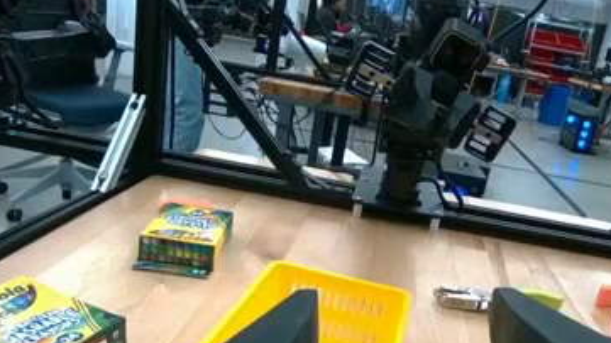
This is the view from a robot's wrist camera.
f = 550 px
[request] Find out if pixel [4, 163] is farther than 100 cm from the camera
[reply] yes
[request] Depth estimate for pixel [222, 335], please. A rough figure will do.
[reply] 33 cm
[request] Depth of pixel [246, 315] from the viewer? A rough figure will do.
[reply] 37 cm
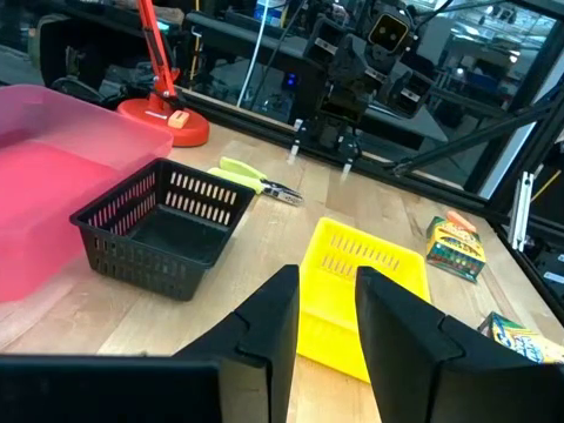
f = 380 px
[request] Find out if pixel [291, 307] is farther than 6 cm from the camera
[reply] yes
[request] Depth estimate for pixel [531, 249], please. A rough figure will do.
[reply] 77 cm
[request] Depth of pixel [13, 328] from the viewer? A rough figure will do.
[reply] 26 cm
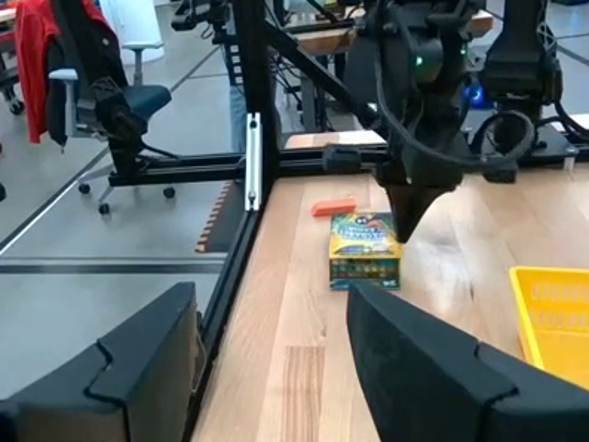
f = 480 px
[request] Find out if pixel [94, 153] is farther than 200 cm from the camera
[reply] yes
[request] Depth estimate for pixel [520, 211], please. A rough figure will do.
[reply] 61 cm
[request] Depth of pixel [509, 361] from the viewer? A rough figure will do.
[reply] 7 cm
